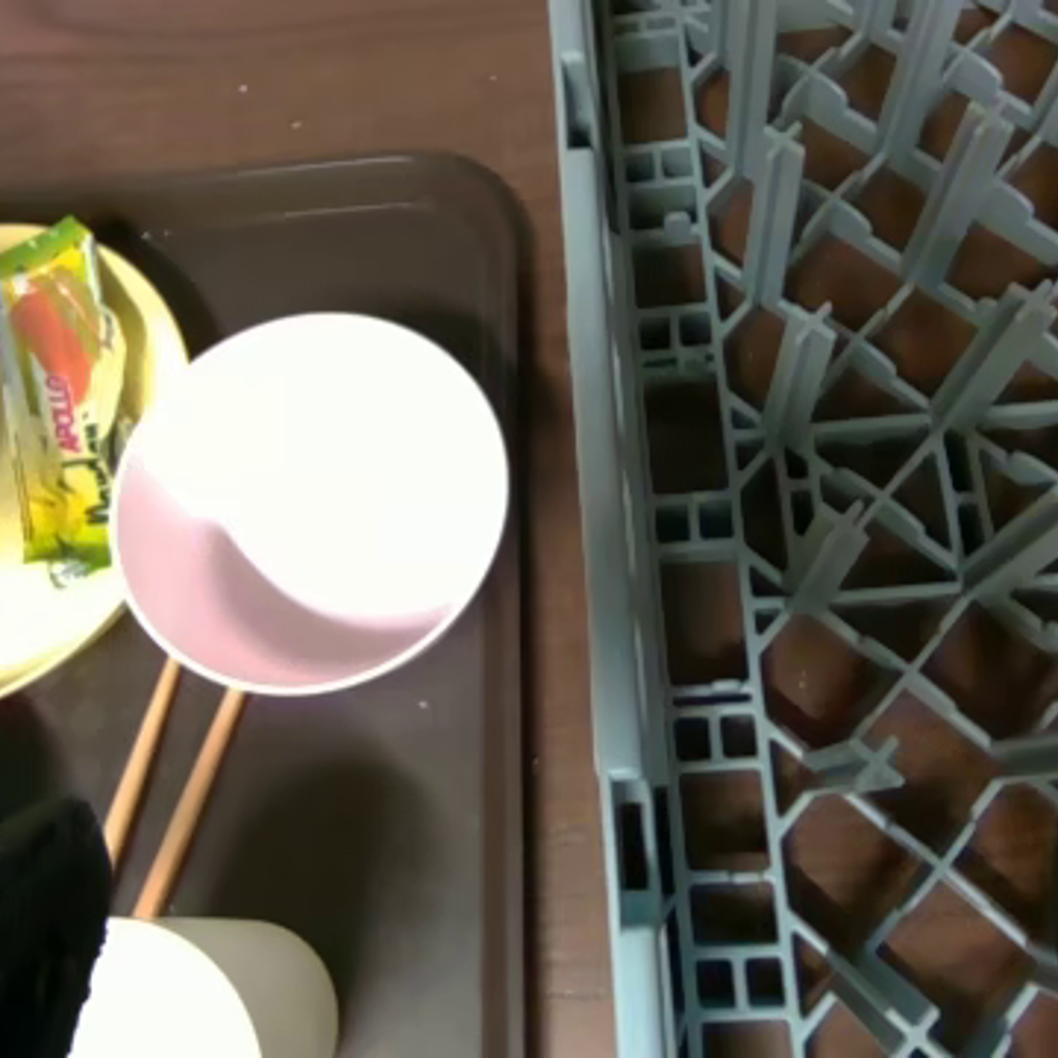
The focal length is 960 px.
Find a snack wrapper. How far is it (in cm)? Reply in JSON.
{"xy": [60, 351], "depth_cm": 34.4}
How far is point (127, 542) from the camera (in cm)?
27.9
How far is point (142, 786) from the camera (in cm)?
30.9
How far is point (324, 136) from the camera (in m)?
0.377
